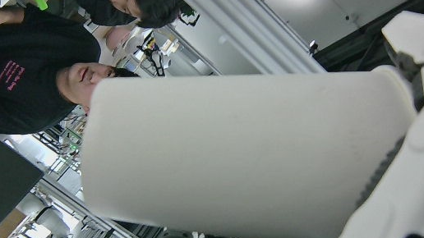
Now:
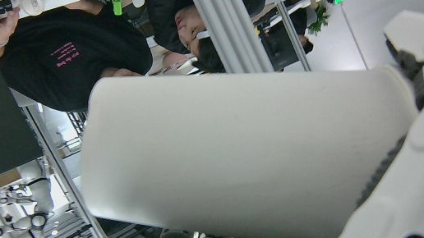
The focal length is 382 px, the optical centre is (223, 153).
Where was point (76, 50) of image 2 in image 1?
[20, 66]
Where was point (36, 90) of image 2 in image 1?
[0, 123]
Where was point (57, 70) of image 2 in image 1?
[10, 94]
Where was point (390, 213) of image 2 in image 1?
moved
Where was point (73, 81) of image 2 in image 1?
[32, 98]
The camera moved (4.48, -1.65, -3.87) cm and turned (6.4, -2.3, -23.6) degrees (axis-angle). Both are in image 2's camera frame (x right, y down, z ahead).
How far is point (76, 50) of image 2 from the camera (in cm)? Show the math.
In image 1: (20, 66)
Lens distortion: small
Without the rotation = (20, 66) rotated by (-6.4, 2.3, 23.6) degrees = (85, 43)
Parallax in x = 85 - 76 = 9 px, too small to triangulate
Estimated depth: about 136.4 cm
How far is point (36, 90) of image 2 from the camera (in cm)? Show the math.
In image 1: (0, 123)
Lens distortion: small
Without the rotation = (0, 123) rotated by (-6.4, 2.3, 23.6) degrees = (44, 84)
Parallax in x = 44 - 36 = 8 px, too small to triangulate
Estimated depth: about 129.8 cm
